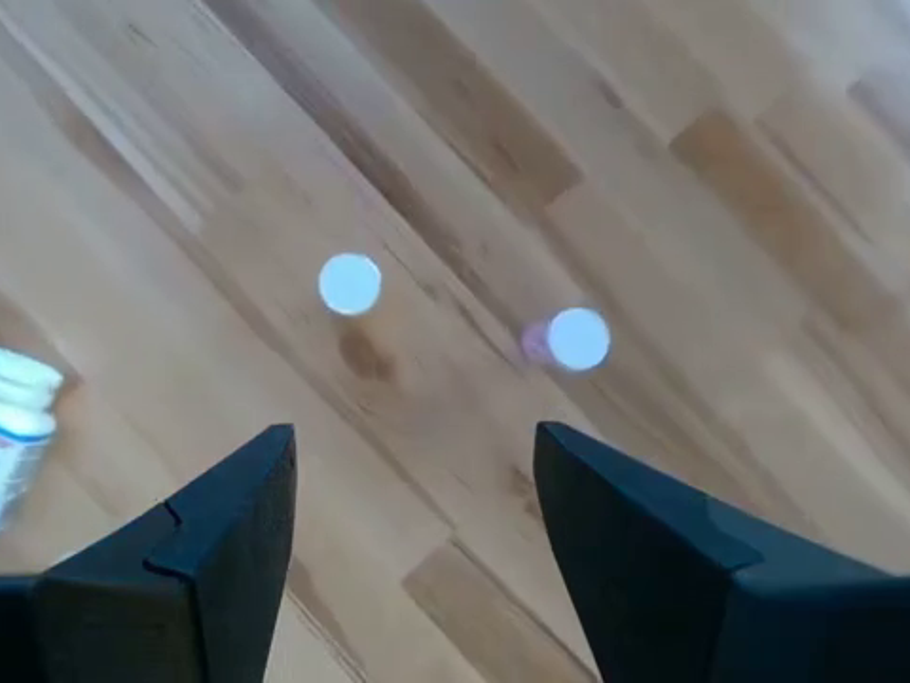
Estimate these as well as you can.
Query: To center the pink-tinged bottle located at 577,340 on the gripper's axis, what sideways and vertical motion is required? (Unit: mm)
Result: right 79, down 35
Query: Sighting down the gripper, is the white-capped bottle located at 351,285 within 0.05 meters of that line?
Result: yes
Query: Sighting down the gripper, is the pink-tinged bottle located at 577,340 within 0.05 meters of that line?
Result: no
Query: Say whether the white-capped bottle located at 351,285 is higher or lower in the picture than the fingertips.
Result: higher
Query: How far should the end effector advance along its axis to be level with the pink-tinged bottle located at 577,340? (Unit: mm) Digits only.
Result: 151
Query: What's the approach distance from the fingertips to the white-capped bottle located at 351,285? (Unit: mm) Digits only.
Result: 159
